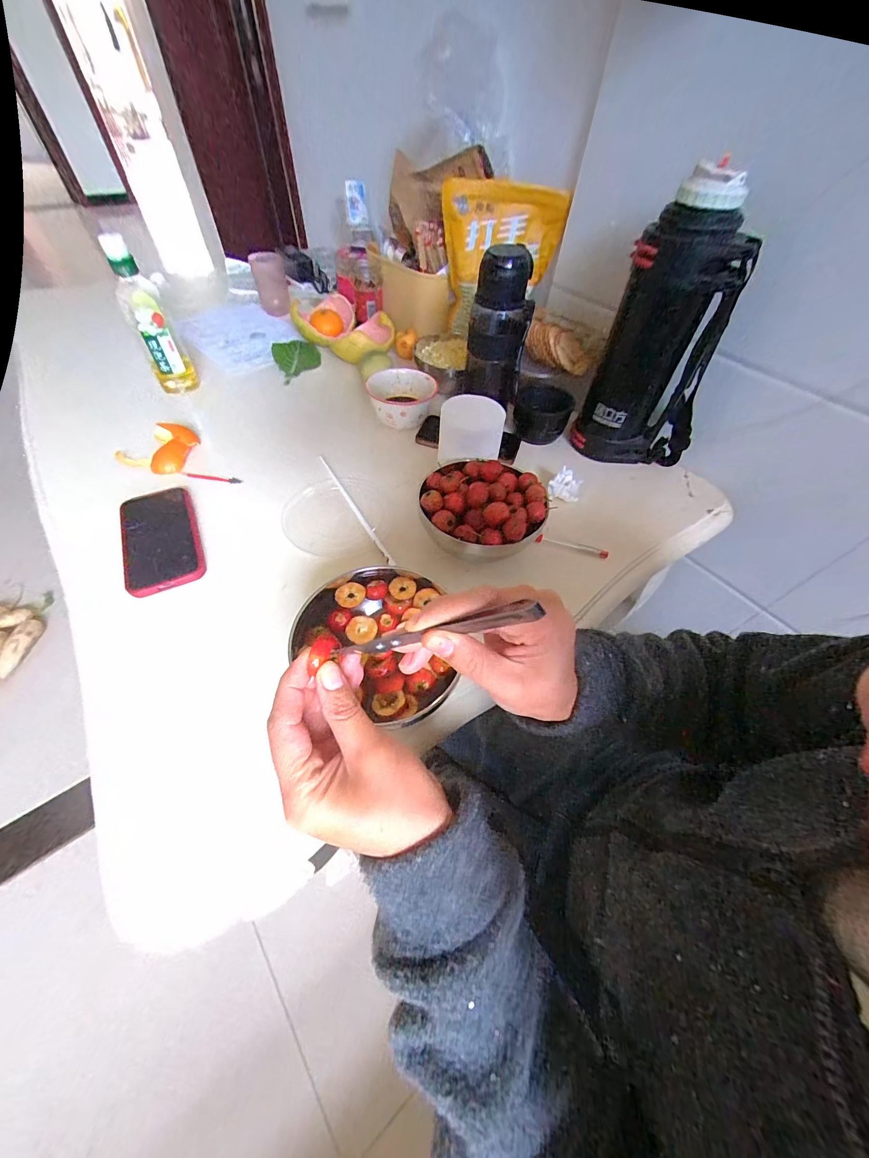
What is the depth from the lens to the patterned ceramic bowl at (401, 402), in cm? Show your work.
Opposite edges: (365, 386), (437, 386)
Actual size across the line of sight ~ 12.1 cm
Size in pixels = 437 - 365 = 72 px
Focal length ~ 370 px
Depth = focal length * actual size / size in pixels = 370 * 12.1 / 72 = 62.2 cm
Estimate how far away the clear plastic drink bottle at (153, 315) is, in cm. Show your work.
Opposite edges: (105, 232), (185, 392)
Actual size across the line of sight ~ 28.3 cm
Size in pixels = sqrt((185 - 105)**2 + (392 - 232)**2) = 179 px
Depth = focal length * actual size / size in pixels = 370 * 28.3 / 179 = 58.5 cm
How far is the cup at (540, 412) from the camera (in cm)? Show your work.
Opposite edges: (541, 379), (541, 446)
Actual size across the line of sight ~ 11.2 cm
Size in pixels = 446 - 379 = 67 px
Depth = focal length * actual size / size in pixels = 370 * 11.2 / 67 = 61.9 cm
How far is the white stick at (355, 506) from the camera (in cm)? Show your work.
Opposite edges: (320, 456), (393, 566)
Actual size across the line of sight ~ 18.0 cm
Size in pixels = sqrt((393 - 320)**2 + (566 - 456)**2) = 132 px
Depth = focal length * actual size / size in pixels = 370 * 18.0 / 132 = 50.5 cm
